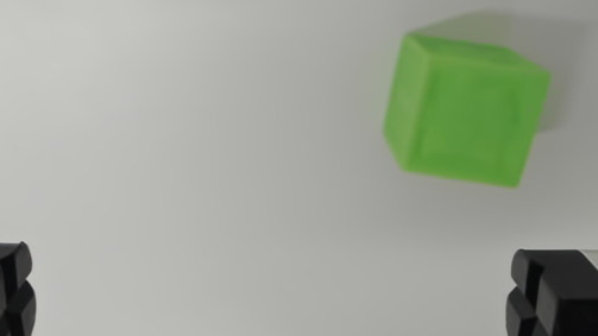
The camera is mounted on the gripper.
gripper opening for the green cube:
7.0 cm
